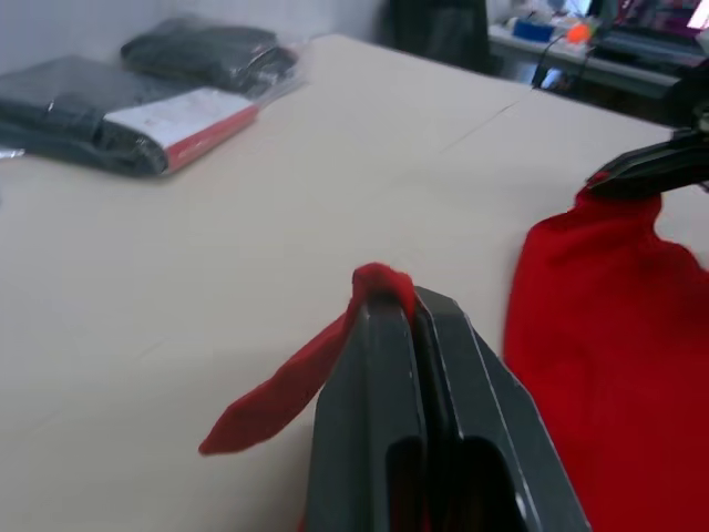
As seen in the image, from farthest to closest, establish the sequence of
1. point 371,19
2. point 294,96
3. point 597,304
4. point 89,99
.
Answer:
point 371,19 > point 294,96 > point 89,99 > point 597,304

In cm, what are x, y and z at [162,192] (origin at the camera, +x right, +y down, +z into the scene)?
(-13.8, -5.2, 31.2)

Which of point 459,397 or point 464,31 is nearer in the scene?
point 459,397

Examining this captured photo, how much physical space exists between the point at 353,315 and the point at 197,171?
296 millimetres

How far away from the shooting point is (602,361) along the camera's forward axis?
0.209 m

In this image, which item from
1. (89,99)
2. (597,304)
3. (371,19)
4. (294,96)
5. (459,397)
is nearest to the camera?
(459,397)

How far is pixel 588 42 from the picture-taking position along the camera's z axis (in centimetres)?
103.0

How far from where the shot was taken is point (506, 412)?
60 mm

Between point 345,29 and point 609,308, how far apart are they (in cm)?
74.5

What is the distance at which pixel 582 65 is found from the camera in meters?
0.985

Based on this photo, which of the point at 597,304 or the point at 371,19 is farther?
the point at 371,19

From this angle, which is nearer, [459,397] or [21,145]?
[459,397]

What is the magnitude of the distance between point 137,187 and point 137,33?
0.263 meters

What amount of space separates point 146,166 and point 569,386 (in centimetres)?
31.6

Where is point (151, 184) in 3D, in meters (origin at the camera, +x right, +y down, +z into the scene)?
(-0.150, -0.059, 0.319)

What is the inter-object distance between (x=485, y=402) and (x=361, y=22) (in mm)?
902

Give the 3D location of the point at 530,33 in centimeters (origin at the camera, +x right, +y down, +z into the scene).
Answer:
(42.3, -55.7, 104.0)

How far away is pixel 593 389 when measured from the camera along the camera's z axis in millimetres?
195

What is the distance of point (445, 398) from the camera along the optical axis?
6.1 cm

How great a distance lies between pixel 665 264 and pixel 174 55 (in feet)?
1.596

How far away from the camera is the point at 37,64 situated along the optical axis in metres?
0.410

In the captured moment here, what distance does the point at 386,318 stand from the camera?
73 mm

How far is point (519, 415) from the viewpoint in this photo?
0.060m
